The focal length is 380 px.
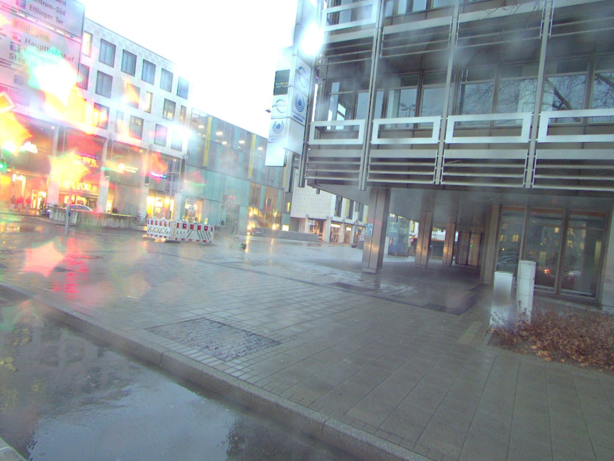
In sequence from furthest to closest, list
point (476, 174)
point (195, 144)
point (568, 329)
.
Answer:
point (195, 144), point (476, 174), point (568, 329)

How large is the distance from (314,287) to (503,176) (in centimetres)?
617

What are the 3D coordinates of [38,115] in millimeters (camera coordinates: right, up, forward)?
(-27322, 11215, 40482)

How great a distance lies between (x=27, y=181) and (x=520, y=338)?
59548 mm

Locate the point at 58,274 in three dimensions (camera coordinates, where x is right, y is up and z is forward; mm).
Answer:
(-5065, -880, 8013)

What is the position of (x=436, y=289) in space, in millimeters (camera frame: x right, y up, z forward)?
(4039, -1756, 11569)

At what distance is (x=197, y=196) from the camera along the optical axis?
800 inches

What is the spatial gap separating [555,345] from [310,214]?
72.4 metres

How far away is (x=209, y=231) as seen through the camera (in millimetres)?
20717

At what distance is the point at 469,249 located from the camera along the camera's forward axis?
33.4m

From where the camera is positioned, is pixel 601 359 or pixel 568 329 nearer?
pixel 601 359

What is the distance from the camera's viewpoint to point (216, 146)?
207ft

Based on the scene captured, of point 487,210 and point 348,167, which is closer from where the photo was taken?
point 348,167

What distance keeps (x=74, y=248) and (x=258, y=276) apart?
21.4ft

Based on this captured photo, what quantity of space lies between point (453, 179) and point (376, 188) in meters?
2.90

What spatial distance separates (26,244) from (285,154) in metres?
9.67

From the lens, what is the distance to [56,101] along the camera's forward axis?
10.6m

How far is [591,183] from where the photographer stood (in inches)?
406

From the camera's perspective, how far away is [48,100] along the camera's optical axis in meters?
10.4

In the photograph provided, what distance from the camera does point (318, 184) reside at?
15.0 m

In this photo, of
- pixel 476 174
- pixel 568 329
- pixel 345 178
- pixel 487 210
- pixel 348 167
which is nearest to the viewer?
pixel 568 329

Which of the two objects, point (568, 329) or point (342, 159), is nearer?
point (568, 329)

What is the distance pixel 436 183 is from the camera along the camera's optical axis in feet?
37.9
